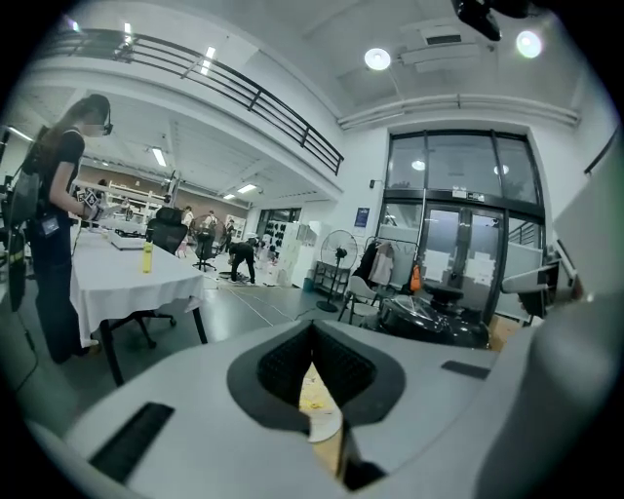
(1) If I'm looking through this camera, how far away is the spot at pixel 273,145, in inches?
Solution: about 84.9 inches
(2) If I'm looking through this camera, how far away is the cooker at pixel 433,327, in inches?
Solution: about 6.6 inches
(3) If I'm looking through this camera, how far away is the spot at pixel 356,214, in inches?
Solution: about 128.9 inches
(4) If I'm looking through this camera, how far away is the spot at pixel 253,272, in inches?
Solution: about 138.9 inches
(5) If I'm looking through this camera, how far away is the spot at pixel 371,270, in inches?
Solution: about 100.1 inches
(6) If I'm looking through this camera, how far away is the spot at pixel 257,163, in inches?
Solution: about 114.1 inches
